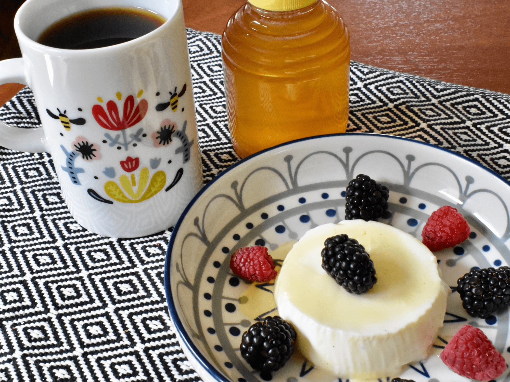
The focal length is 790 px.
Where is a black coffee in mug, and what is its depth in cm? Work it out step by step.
Location: (100, 27)
Opposite edges: (37, 39), (163, 18)
Size in the image = √((163 − 37)² + (39 − 18)²) = 128 px
Physical size ≈ 6.3 cm
Distance = focal length × physical size / size in the image = 790 × 6.3 / 128 = 38.9 cm
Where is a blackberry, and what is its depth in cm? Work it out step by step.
Location: (348, 264)
Opposite edges: (327, 238), (369, 289)
Size in the image = √((369 − 327)² + (289 − 238)²) = 66 px
Physical size ≈ 3.1 cm
Distance = focal length × physical size / size in the image = 790 × 3.1 / 66 = 37.1 cm
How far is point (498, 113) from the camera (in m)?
0.499
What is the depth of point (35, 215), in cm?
45.3
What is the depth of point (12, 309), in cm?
40.2
